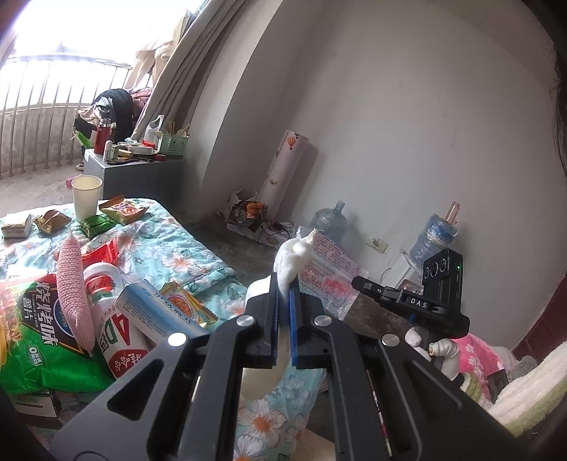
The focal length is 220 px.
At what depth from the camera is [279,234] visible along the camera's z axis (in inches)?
62.14

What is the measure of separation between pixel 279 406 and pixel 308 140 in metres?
1.58

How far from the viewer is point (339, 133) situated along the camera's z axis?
156.4cm

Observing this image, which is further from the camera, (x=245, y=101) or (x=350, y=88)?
(x=350, y=88)

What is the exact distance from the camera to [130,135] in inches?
44.35

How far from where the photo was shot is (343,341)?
68 millimetres

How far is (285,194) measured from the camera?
71.88 inches

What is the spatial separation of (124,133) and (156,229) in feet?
3.96

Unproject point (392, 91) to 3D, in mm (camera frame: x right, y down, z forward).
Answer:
(848, -1055, 1331)

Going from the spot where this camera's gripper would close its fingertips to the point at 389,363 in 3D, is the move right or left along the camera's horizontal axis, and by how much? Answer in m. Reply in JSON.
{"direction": "right", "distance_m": 0.035}

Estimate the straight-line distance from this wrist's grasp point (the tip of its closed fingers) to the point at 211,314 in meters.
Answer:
0.21

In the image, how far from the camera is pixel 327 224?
4.993 feet

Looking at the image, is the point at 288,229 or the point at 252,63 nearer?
the point at 252,63

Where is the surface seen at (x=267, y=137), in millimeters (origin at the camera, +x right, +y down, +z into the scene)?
(-154, -757, 1763)

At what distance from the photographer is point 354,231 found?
1709 millimetres

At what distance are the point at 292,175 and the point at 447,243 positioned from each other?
1.31 m

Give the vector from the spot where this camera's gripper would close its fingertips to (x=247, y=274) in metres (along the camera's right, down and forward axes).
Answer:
(-0.214, 0.248, 1.086)

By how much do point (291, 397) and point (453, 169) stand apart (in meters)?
1.85

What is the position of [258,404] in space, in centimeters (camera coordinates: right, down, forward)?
(-3.3, 22.2, 20.0)

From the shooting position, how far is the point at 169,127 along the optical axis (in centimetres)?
113.0

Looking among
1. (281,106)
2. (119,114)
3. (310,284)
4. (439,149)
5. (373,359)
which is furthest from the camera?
(281,106)

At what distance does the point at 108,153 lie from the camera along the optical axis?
0.78m

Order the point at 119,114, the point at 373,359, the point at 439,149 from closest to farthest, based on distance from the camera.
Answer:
the point at 373,359
the point at 119,114
the point at 439,149

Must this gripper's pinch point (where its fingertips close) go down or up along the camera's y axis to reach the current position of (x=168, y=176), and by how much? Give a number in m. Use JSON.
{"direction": "up", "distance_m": 0.332}

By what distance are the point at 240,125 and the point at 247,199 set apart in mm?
616

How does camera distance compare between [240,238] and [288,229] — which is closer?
[240,238]

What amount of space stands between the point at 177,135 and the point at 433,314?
4.664 ft
